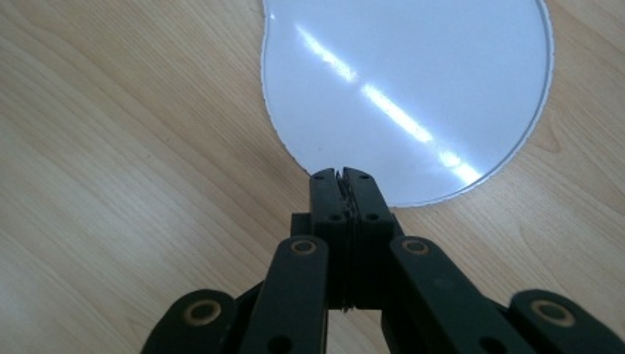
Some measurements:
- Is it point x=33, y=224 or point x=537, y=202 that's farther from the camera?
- point x=33, y=224
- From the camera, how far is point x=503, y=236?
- 20.6 cm
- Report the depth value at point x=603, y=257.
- 20.2 cm
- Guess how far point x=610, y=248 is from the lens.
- 20.2 cm
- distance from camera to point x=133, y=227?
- 22.7 cm
